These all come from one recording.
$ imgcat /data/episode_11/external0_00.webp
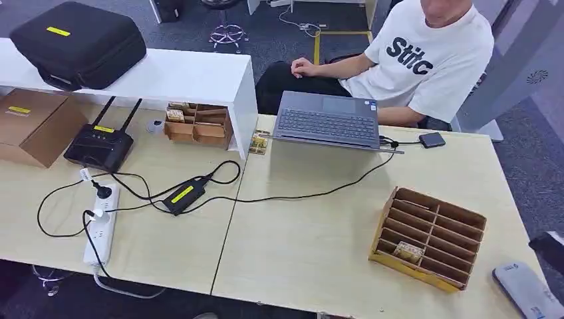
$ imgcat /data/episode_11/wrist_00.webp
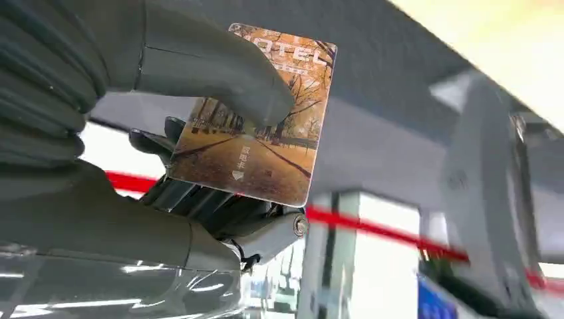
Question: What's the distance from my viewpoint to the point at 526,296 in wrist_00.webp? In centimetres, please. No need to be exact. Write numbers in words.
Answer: One hundred seven centimetres

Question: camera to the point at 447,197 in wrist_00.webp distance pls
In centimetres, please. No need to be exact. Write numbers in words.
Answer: One hundred thirty-four centimetres

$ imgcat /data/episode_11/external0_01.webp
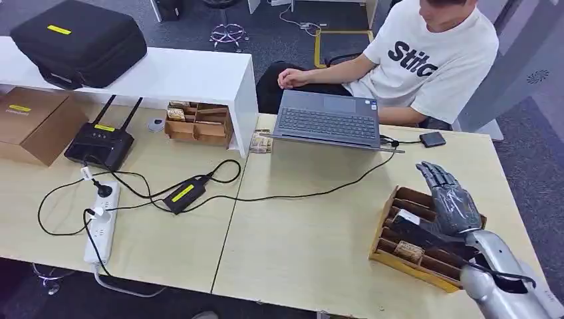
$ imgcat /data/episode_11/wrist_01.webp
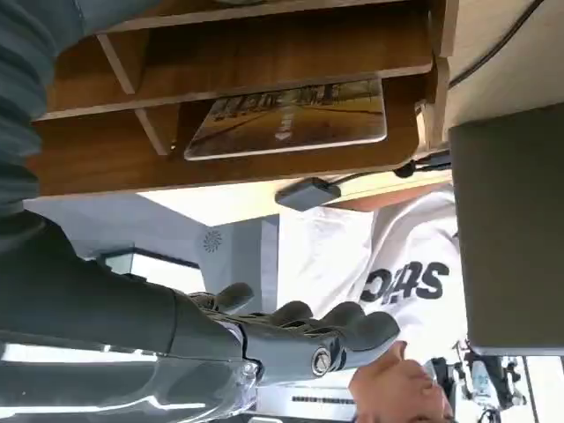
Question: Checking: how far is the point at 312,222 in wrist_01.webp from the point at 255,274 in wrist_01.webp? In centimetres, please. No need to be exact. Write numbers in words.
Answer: One hundred five centimetres

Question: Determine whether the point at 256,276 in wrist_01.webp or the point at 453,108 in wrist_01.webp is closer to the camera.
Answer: The point at 453,108 in wrist_01.webp

